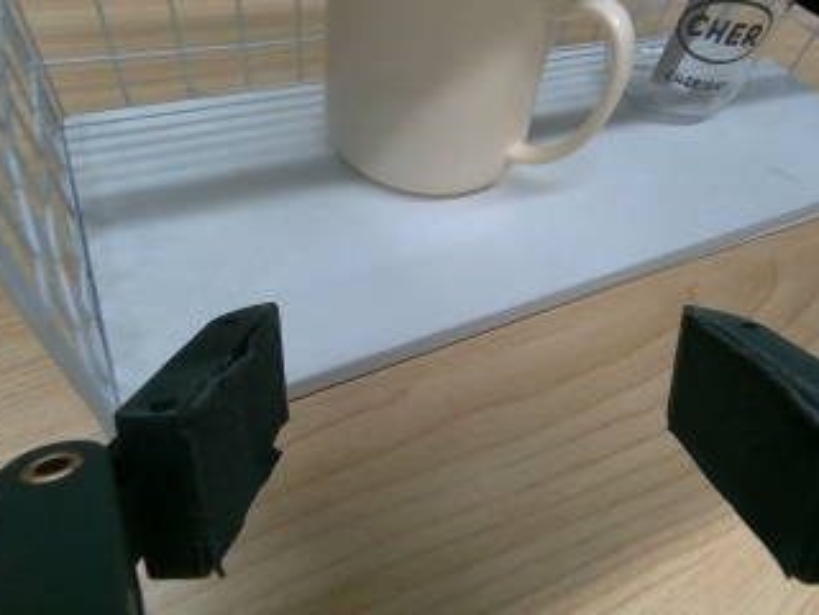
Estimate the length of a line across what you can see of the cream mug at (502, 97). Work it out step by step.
Physical size: about 10.5 cm
Opposite edges: (326, 97), (618, 97)
Size in pixels = 618 - 326 = 292 px
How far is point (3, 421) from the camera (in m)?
0.161
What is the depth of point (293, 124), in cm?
24.1
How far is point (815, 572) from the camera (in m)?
0.069
